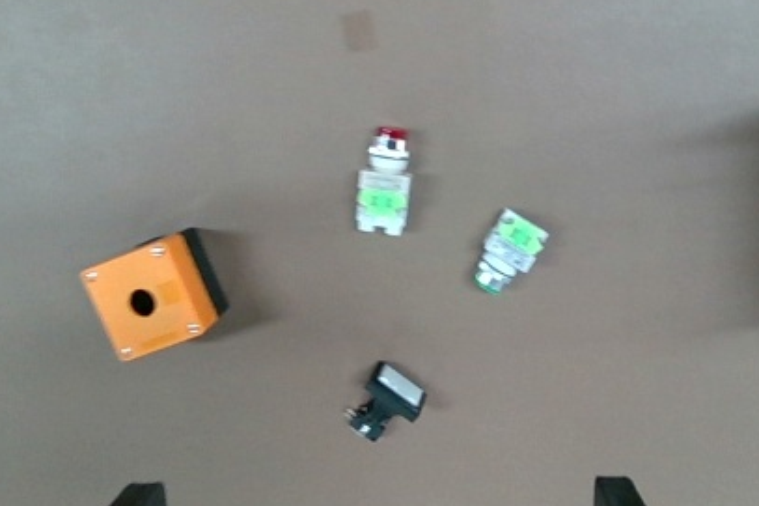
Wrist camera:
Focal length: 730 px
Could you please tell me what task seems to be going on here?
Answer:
Possibly sorting or assembling electrical switch parts
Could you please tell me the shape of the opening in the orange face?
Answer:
It's round.
Along the gripper's pointing direction, would the button located at (386,182) lie beyond a 20cm advance? Reply YES or NO.
Answer:
YES.
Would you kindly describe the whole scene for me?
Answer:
Four separate items are spread out on a plain greyish-brown surface, seen from above. On the left is an orange and black box with a round hole, and to its right are two pale switch-like parts with bright green labels, one with a red end and one with a green end. Below them is a small black part with a grey rectangular face, and two dark gripper tips show at the bottom edge.
